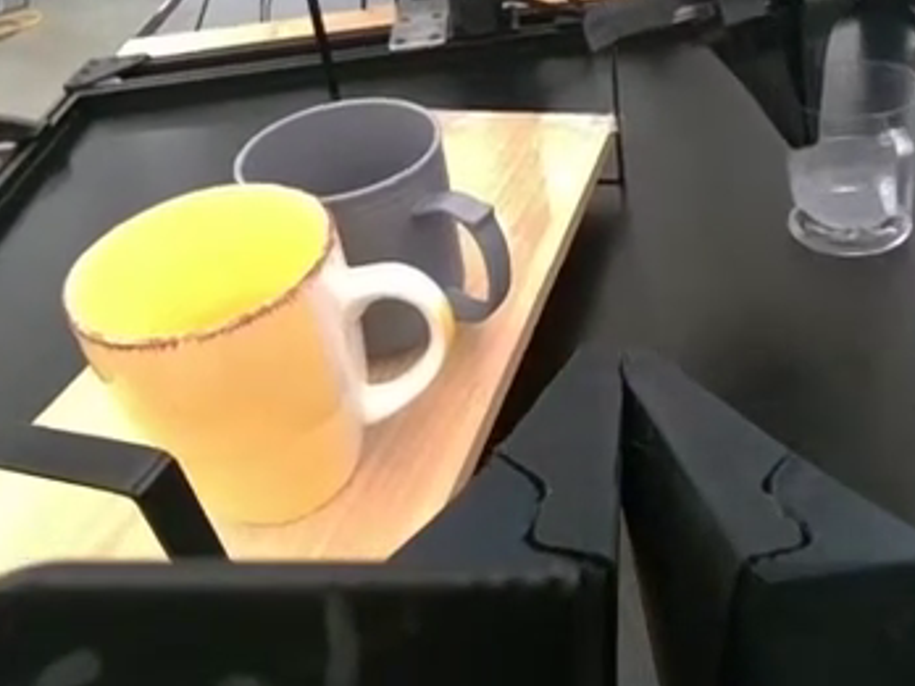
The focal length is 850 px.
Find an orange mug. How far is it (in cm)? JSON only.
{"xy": [251, 337], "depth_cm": 24.5}
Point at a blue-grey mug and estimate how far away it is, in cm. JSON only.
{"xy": [356, 151], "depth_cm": 38.5}
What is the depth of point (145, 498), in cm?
15.6
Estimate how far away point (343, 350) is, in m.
0.283
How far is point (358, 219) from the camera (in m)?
0.324
